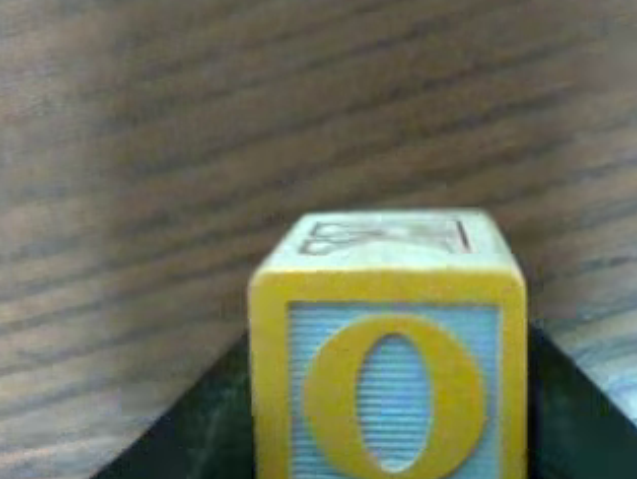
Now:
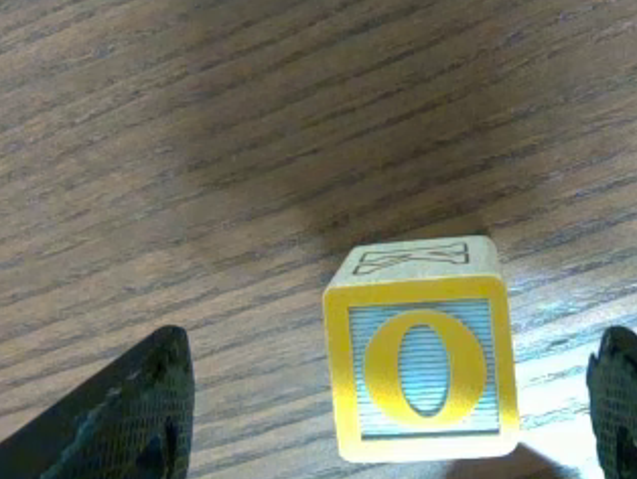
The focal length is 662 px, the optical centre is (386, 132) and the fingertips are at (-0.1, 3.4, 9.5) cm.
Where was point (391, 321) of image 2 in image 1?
[351, 327]
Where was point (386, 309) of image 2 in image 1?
[345, 308]
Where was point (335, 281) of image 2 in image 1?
[272, 262]
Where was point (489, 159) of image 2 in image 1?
[495, 109]
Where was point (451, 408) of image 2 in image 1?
[429, 461]
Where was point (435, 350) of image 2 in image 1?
[412, 373]
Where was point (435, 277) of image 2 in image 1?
[421, 267]
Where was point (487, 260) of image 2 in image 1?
[495, 249]
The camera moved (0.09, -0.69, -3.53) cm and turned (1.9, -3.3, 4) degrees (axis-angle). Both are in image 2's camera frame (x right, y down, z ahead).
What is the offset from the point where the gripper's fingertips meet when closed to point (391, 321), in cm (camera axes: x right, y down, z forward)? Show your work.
Same point in image 1: (351, 327)
Lens distortion: small
With the camera's turn undone = (351, 327) rotated by (-1.9, 3.3, -4) degrees = (404, 352)
Disparity in y = 352 - 321 = 31 px
Pixels from centre = 352 - 132 = 220 px
Depth = (focal length * move down - pixels from centre * move ahead) / disparity = (662 * (-0.69) - 220 * (-3.53)) / 31 = (-456.78 - (-776.6)) / 31 = 319.82 / 31 = 10.3 cm
Right of the camera = (x - centre x) * depth / focal length = (391 - 386) * 10.3 / 662 = 0.1 cm
Down from the camera = (y - centre y) * depth / focal length = (321 - 132) * 10.3 / 662 = 2.9 cm
From the fingertips = (right, down, depth) - fingertips = (0.1, 2.9, 10.3) - (-0.1, 3.4, 9.5) = (0.2, -0.5, 0.8) cm
Is that point where the fingertips would close? maybe
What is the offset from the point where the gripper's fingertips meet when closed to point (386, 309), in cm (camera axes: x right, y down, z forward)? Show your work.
Same point in image 1: (345, 308)
Lens distortion: small
With the camera's turn undone = (345, 308) rotated by (-1.9, 3.3, -4) degrees = (396, 333)
Disparity in y = 333 - 309 = 24 px
Pixels from centre = 333 - 132 = 201 px
Depth = (focal length * move down - pixels from centre * move ahead) / disparity = (662 * (-0.69) - 201 * (-3.53)) / 24 = (-456.78 - (-709.53)) / 24 = 252.75 / 24 = 10.5 cm
Right of the camera = (x - centre x) * depth / focal length = (386 - 386) * 10.5 / 662 = 0.0 cm
Down from the camera = (y - centre y) * depth / focal length = (309 - 132) * 10.5 / 662 = 2.8 cm
From the fingertips = (right, down, depth) - fingertips = (0.0, 2.8, 10.5) - (-0.1, 3.4, 9.5) = (0.1, -0.6, 1.0) cm
Is that point where the fingertips would close? maybe
